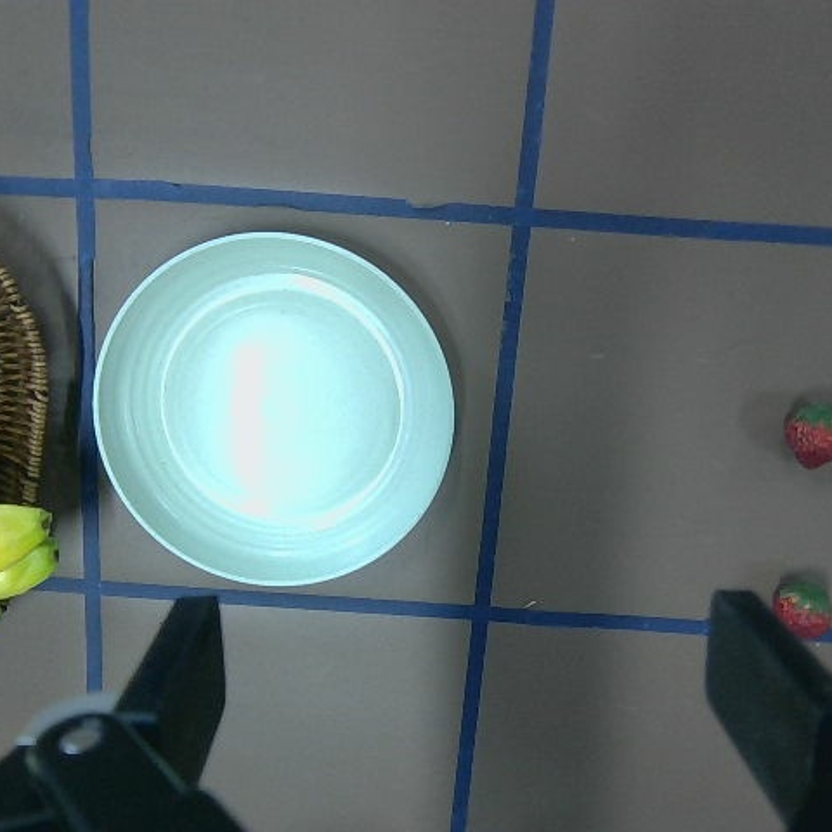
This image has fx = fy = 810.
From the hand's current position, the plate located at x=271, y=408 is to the left.
